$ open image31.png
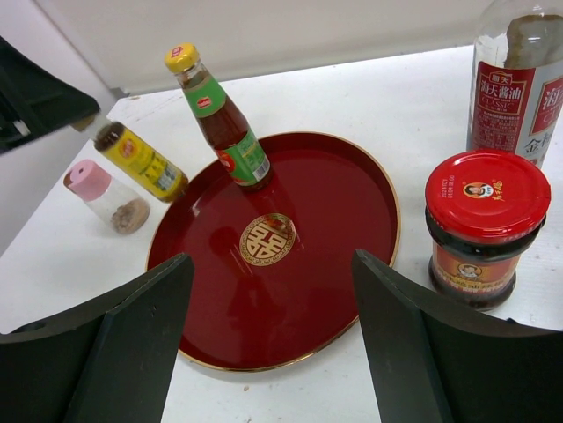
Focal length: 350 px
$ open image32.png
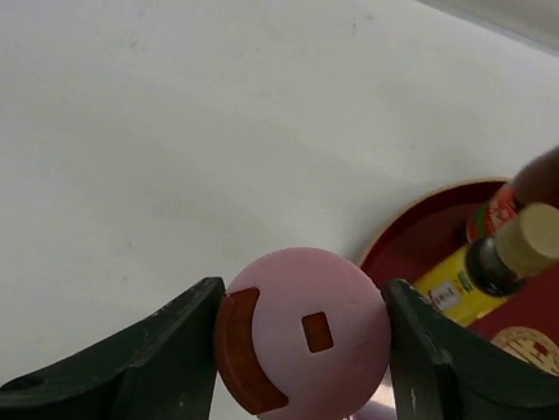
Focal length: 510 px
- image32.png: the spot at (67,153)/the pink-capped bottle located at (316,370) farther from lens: The spot at (67,153)
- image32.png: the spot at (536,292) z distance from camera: 37.9 cm
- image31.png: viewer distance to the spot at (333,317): 32.4 cm
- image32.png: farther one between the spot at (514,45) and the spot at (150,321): The spot at (514,45)
